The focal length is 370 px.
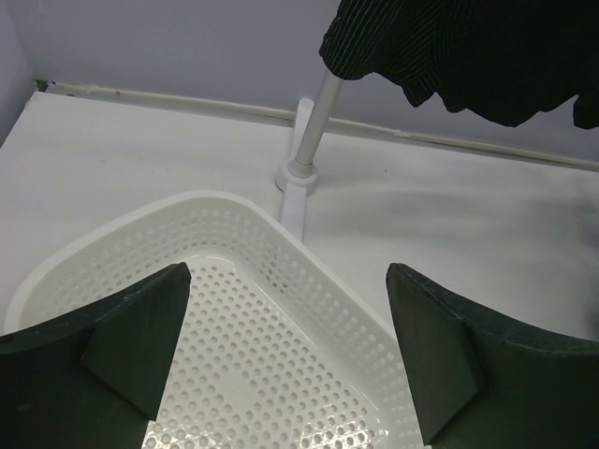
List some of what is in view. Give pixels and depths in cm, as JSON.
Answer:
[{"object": "white basket", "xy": [309, 281], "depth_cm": 37.2}]

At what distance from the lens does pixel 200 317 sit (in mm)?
382

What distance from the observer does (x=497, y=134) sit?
741mm

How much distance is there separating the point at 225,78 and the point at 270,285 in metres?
0.378

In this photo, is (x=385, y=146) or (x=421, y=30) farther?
(x=385, y=146)

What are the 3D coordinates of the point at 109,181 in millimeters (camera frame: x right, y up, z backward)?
(-246, 62, -465)

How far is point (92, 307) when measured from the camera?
0.098 metres

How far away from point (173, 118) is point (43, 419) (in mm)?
562

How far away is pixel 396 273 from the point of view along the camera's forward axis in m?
0.138

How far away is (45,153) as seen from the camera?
0.467m

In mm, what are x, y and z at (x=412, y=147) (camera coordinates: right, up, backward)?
(203, 152, -675)

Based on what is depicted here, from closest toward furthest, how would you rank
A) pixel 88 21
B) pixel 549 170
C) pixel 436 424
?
pixel 436 424, pixel 88 21, pixel 549 170

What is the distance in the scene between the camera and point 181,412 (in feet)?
1.070

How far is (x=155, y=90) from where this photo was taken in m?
0.603

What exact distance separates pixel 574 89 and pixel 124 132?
54.0 cm

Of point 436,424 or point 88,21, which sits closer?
point 436,424

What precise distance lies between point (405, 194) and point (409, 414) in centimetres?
34.8

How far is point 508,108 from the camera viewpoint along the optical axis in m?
0.328
